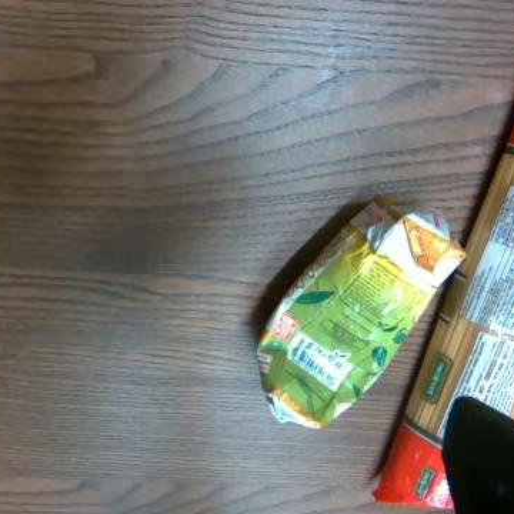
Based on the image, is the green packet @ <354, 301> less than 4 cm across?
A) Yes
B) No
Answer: B
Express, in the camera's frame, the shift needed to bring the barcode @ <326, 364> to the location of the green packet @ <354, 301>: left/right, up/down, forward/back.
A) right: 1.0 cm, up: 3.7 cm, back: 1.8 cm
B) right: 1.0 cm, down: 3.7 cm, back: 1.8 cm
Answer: A
